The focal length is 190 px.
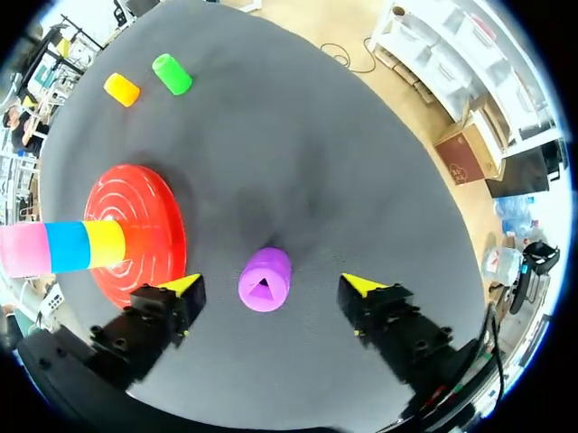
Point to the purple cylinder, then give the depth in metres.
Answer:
(265, 280), 0.113 metres

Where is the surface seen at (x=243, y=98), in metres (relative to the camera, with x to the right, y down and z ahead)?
(-0.035, -0.111, 0.163)

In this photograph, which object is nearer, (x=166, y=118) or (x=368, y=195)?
(x=368, y=195)

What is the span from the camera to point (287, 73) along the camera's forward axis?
0.525 ft

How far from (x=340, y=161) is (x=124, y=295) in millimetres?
255

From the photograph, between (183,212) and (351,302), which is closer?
(351,302)

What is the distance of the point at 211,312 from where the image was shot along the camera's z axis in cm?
16.1

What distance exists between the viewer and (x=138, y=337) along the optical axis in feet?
0.138

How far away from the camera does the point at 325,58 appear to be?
15.6cm

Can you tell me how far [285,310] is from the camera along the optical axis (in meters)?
0.154

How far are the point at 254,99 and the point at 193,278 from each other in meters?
0.163

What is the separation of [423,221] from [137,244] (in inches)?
10.86

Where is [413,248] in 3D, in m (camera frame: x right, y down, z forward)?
(0.126, 0.035, 0.145)

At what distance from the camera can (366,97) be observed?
5.99 inches

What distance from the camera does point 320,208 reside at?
154mm

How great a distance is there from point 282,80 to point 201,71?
0.102 m

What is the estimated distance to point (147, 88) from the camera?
6.97 inches
